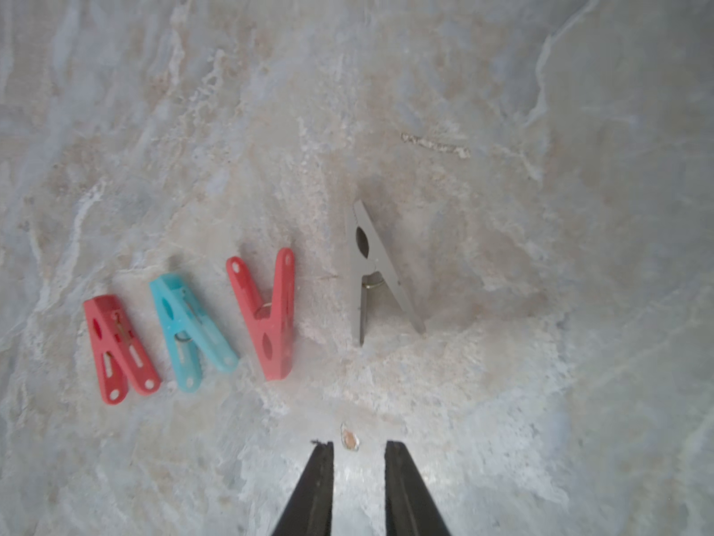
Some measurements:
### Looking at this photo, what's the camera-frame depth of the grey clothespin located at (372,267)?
122 millimetres

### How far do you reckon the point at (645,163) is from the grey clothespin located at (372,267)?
100 millimetres

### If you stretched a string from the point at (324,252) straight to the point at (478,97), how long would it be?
83 millimetres

